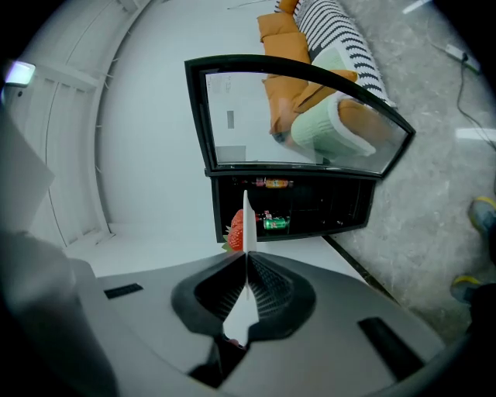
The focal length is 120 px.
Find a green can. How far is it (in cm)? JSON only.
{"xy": [277, 223], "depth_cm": 62.5}
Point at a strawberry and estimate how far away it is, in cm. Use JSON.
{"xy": [235, 237], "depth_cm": 15.1}
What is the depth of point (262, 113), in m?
0.327
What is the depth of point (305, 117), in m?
0.444
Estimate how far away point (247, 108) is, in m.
0.307
